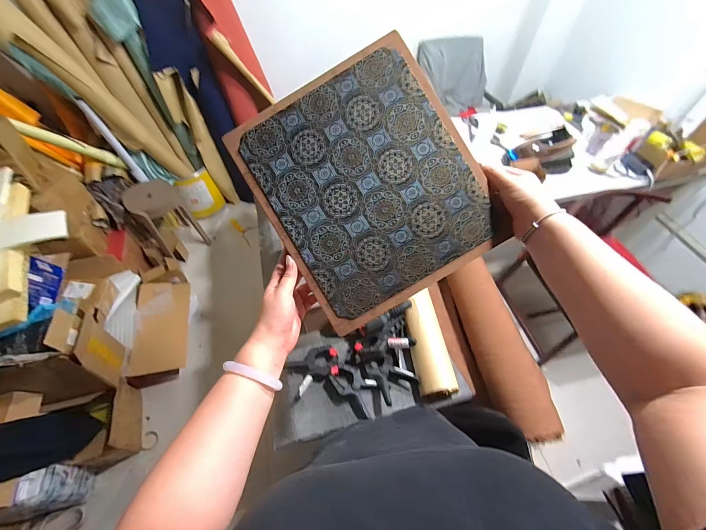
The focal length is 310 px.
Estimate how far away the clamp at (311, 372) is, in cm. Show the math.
Opposite edges: (334, 348), (292, 403)
Real size ≈ 19.2 cm
Size in the image = √((334 − 292)² + (403 − 348)²) = 69 px
Depth = focal length × real size ÷ size in the image = 310 × 19.2 ÷ 69 = 86.3 cm
